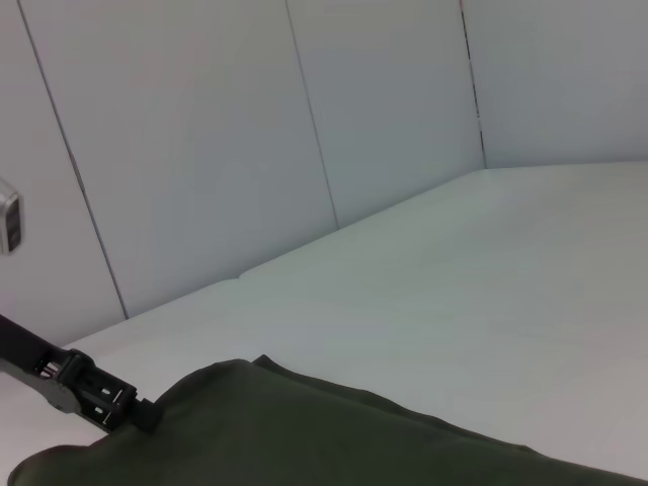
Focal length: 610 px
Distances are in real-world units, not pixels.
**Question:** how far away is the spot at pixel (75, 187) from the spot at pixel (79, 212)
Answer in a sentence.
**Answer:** They're about 3.2 centimeters apart.

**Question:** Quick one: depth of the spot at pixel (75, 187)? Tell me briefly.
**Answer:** 79.6 centimeters.

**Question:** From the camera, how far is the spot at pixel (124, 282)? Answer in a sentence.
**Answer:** It's 84.6 centimeters away.

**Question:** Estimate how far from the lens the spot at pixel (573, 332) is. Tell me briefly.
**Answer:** 50.0 centimeters or so.

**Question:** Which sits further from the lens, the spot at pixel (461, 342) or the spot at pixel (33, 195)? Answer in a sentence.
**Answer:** It's the spot at pixel (33, 195).

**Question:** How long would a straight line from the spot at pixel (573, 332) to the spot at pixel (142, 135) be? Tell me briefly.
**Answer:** Around 60.6 centimeters, point to point.

